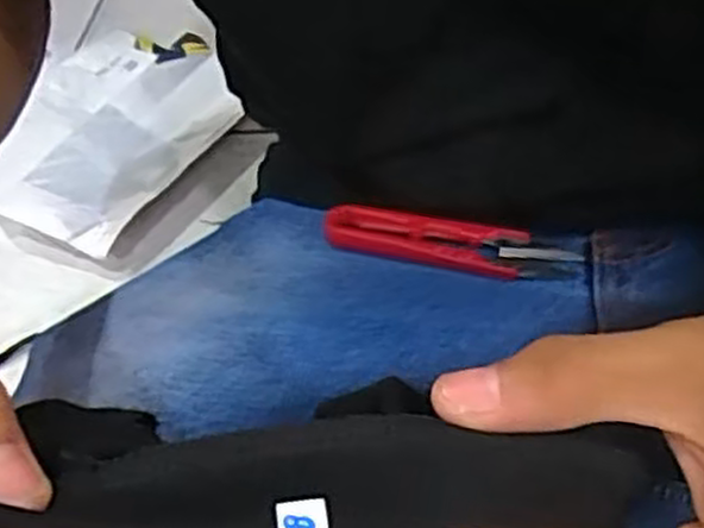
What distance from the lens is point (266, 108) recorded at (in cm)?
45.5

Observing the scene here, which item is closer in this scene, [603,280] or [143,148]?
[603,280]

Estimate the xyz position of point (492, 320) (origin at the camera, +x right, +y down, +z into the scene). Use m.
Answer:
(0.052, 0.021, 0.322)

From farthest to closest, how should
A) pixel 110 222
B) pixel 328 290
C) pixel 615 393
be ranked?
pixel 110 222 > pixel 328 290 > pixel 615 393

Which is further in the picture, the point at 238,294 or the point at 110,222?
the point at 110,222

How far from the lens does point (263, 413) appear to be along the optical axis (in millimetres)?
317

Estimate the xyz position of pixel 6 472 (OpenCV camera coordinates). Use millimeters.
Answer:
(-73, 44, 201)

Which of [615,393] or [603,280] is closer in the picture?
[615,393]

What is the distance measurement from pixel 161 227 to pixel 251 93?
7.32 inches

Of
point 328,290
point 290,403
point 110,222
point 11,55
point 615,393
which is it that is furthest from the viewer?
point 110,222

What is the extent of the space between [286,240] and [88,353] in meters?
0.09

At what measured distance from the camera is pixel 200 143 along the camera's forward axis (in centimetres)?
62.0

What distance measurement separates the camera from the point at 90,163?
631 mm

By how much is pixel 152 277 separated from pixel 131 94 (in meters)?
0.33

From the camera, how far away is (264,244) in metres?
0.38

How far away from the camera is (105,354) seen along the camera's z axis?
0.35 m

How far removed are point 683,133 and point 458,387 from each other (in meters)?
0.16

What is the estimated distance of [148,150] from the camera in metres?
0.63

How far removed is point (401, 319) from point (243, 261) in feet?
0.27

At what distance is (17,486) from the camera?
201 mm

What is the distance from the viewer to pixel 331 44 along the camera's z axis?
1.405ft

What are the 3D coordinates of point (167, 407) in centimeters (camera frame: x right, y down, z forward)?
(-6.3, 5.0, 32.2)

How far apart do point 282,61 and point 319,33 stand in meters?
0.03
